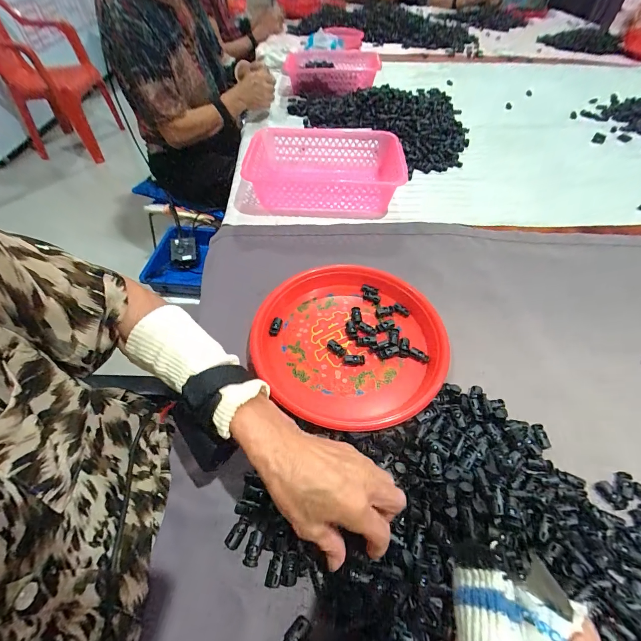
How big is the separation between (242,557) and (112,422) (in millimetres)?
179

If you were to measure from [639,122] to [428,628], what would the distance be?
1316mm

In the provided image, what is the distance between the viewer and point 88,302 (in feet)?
0.836

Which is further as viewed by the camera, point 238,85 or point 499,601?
point 238,85

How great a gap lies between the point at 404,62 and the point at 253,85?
32.25 inches

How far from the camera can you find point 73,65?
5.646ft

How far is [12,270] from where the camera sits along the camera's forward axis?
0.642 ft

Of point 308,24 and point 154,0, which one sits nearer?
point 154,0

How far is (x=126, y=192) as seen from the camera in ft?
6.135

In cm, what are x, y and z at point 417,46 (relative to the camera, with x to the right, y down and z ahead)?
(43.6, -122.4, 140.2)

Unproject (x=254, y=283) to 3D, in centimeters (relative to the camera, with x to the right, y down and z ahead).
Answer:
(-12.6, -7.1, 59.9)

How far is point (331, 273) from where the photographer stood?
501 millimetres

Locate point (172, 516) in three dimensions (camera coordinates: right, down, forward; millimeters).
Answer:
(-148, 196, 314)

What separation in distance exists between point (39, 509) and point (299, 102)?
113.5 cm

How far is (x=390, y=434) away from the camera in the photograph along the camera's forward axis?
1.138 feet

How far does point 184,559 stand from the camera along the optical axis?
295mm

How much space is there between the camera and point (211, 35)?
3.045 ft

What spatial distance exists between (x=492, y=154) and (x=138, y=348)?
0.912 meters

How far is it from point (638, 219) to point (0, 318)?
0.983m

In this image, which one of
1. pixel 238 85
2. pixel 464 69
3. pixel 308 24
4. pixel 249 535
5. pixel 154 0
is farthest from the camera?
pixel 308 24

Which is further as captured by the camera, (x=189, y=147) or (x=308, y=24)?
(x=308, y=24)

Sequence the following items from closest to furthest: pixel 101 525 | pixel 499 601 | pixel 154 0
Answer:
1. pixel 499 601
2. pixel 101 525
3. pixel 154 0

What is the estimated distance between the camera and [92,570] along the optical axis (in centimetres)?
24.3
